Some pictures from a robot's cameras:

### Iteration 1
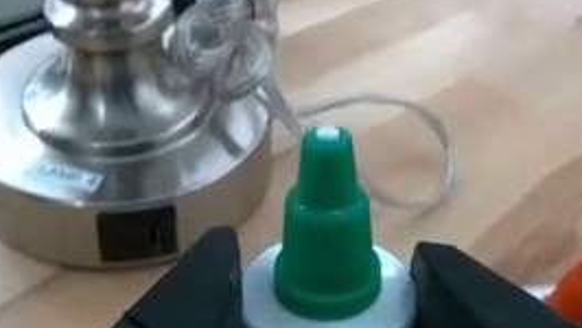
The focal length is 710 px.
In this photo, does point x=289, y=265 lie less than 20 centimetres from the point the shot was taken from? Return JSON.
{"result": true}

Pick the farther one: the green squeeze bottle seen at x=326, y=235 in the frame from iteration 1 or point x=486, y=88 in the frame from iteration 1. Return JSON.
{"result": "point x=486, y=88 in the frame from iteration 1"}

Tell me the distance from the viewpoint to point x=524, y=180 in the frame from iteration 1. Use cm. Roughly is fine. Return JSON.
{"result_cm": 32}


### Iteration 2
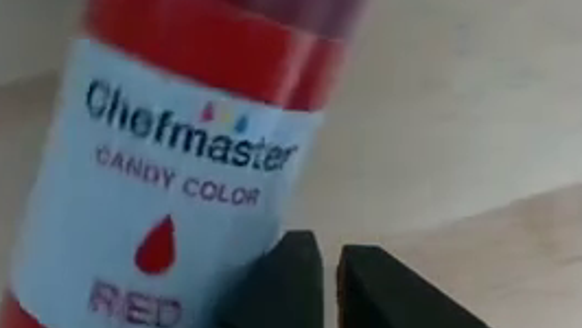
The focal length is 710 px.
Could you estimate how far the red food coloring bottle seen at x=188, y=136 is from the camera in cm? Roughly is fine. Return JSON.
{"result_cm": 9}

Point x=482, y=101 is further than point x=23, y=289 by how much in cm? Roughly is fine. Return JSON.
{"result_cm": 4}

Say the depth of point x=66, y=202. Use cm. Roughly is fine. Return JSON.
{"result_cm": 9}

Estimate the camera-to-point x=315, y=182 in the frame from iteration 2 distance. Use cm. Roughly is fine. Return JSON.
{"result_cm": 13}


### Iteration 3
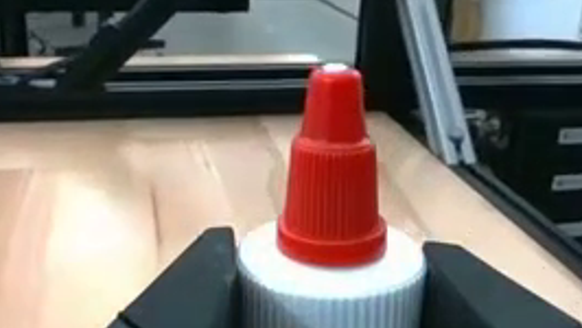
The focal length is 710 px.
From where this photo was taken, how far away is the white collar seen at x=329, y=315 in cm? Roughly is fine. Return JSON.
{"result_cm": 9}

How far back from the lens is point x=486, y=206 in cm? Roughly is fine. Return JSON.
{"result_cm": 39}

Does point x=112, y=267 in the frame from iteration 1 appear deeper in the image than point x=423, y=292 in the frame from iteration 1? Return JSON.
{"result": true}


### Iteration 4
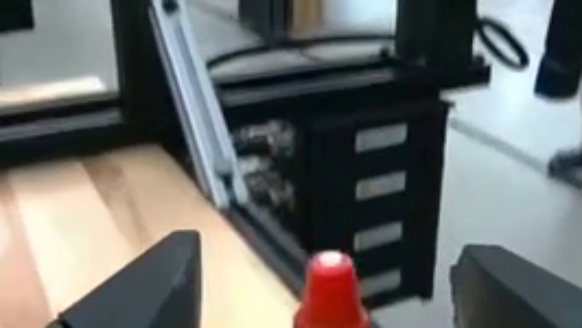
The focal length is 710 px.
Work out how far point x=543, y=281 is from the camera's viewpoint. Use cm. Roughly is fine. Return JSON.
{"result_cm": 9}

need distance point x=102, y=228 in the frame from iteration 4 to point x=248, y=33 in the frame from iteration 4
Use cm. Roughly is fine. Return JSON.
{"result_cm": 347}


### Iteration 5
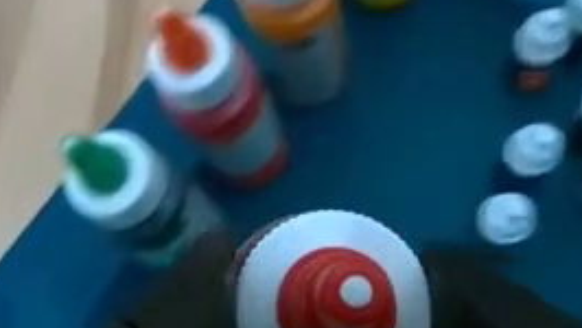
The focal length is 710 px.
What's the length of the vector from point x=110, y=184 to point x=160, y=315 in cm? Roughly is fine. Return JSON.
{"result_cm": 14}

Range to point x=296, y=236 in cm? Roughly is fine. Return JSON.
{"result_cm": 10}

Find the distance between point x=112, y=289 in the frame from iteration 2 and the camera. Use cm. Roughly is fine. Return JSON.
{"result_cm": 9}

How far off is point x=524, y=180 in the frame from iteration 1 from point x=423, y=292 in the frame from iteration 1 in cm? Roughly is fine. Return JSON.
{"result_cm": 25}

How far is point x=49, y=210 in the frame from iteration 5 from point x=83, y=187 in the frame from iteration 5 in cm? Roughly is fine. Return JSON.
{"result_cm": 5}

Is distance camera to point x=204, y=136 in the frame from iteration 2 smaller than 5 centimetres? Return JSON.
{"result": false}

